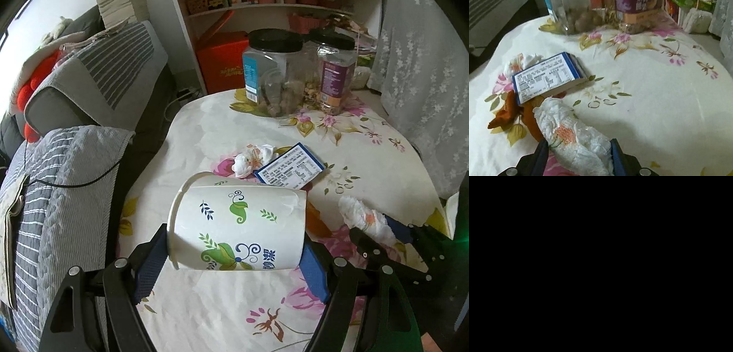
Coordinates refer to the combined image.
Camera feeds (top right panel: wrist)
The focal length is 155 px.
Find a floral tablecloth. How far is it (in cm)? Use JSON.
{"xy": [654, 96], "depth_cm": 18.2}
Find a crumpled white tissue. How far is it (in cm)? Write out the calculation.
Pixel: (577, 141)
Edge pixels: (562, 165), (593, 127)
Apparent size = sqrt((593 - 562)^2 + (165 - 127)^2) = 49 px
Physical size: about 3.5 cm
Distance from the camera = focal length * physical size / apparent size = 155 * 3.5 / 49 = 11.1 cm
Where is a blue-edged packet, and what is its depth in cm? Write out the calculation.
Pixel: (547, 77)
Edge pixels: (515, 91), (579, 64)
Apparent size = sqrt((579 - 515)^2 + (91 - 64)^2) = 69 px
Physical size: about 10.1 cm
Distance from the camera = focal length * physical size / apparent size = 155 * 10.1 / 69 = 22.7 cm
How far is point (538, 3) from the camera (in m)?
0.930
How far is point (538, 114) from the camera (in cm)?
11.8
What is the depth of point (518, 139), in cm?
18.5
